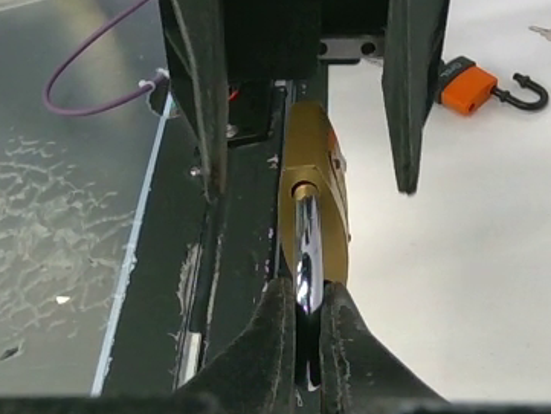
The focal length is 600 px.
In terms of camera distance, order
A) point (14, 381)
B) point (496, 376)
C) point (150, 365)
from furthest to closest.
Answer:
point (14, 381), point (150, 365), point (496, 376)

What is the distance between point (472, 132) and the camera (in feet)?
1.568

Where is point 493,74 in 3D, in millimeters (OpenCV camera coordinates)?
(190, -116, 510)

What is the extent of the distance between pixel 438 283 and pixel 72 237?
0.324 m

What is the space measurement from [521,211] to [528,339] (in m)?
0.100

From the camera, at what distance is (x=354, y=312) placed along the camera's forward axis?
0.117m

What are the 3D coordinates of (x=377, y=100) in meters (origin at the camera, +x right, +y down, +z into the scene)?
(0.092, -0.096, 0.534)

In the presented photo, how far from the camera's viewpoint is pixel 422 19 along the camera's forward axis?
0.187 meters

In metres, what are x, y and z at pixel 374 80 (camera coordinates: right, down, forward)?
(0.092, -0.117, 0.552)

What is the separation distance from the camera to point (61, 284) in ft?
1.674

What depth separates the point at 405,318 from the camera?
1.306 feet

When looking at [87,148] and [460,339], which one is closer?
[460,339]

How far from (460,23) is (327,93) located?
145 mm

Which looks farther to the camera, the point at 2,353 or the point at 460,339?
the point at 2,353

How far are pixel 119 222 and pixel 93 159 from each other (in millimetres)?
99

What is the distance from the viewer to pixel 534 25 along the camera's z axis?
532mm

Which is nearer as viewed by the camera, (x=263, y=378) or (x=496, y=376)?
(x=263, y=378)

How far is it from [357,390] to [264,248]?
1.288 feet

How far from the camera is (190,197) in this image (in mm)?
527

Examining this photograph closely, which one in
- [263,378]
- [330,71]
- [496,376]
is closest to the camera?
[263,378]

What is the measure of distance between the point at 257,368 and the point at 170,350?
366mm

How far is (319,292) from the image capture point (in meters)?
0.129

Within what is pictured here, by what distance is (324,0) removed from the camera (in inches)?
9.06
